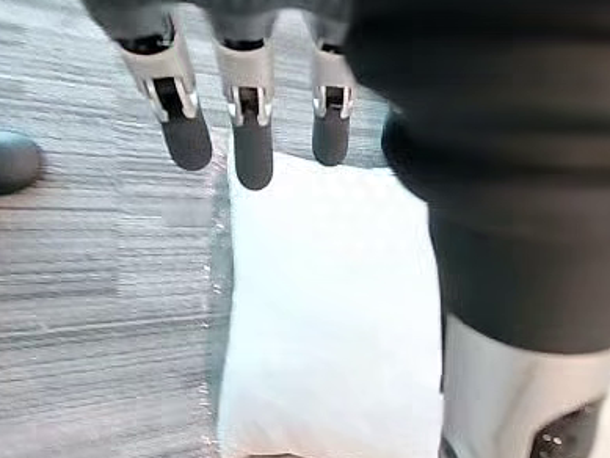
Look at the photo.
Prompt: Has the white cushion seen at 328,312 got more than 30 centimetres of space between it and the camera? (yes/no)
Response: Yes.

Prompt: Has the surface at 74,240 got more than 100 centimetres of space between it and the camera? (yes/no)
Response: No.

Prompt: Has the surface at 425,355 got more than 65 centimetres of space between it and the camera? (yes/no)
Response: No.

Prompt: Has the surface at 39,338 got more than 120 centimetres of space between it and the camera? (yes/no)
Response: No.

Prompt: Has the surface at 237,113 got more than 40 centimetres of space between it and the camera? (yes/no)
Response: No.

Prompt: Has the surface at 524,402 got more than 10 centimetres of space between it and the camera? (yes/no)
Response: No.

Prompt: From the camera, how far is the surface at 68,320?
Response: From the lens, the surface at 68,320 is about 54.5 centimetres away.

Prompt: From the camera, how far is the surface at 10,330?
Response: From the look of it, the surface at 10,330 is 52.5 centimetres from the camera.

